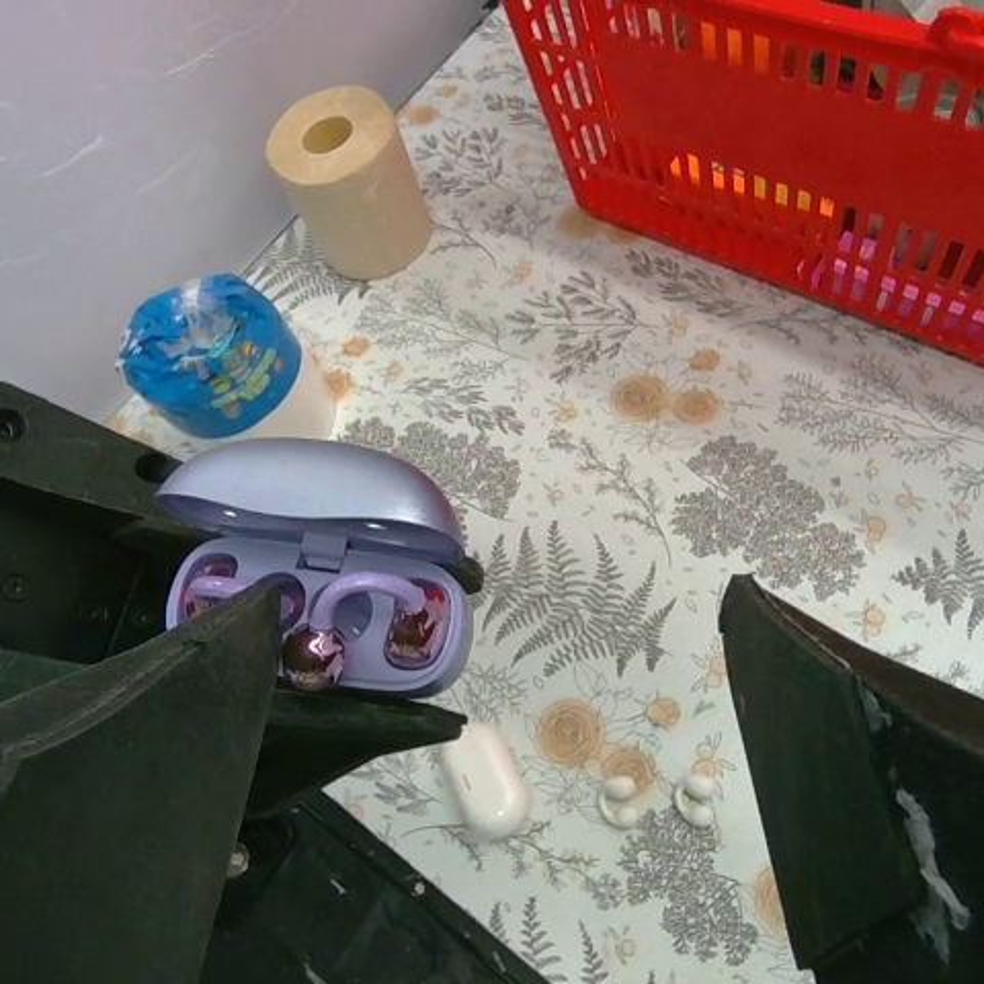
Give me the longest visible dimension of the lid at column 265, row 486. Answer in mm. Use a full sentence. At its longest, the lid at column 265, row 486 measures roughly 55 mm.
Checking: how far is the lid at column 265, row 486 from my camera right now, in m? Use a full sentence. The lid at column 265, row 486 appears at a camera distance of 0.151 m.
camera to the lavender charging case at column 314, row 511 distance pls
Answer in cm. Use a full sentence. The lavender charging case at column 314, row 511 has a depth from the camera of 14.9 cm.
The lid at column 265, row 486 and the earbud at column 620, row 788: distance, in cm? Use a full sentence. The distance from the lid at column 265, row 486 to the earbud at column 620, row 788 is 35.7 cm.
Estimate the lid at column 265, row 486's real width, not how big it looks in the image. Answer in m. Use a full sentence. The physical width of the lid at column 265, row 486 comes out to 0.018 m.
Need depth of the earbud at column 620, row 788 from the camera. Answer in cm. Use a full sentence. Seen from the camera, the earbud at column 620, row 788 lies at a depth of 45.0 cm.
